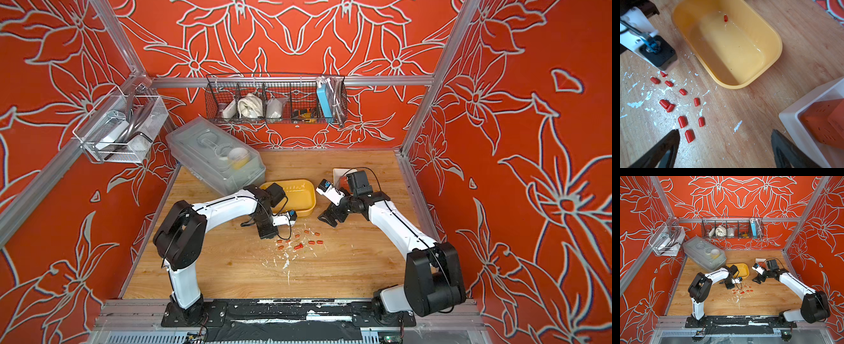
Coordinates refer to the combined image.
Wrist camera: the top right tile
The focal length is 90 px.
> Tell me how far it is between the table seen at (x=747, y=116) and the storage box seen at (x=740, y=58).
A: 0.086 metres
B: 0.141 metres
B
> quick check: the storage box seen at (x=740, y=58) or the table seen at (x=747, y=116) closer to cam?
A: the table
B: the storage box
A
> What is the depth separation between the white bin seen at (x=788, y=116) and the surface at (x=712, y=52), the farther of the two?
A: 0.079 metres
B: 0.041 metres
A
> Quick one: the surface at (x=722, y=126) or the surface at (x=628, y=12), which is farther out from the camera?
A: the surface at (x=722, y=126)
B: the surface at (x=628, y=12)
A
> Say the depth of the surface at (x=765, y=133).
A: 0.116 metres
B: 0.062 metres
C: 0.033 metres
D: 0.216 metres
D
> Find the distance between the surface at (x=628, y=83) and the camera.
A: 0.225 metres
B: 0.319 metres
A
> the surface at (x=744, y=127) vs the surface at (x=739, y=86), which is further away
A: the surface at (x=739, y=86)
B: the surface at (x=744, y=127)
B
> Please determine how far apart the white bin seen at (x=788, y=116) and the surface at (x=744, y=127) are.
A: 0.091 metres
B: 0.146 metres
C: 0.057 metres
A
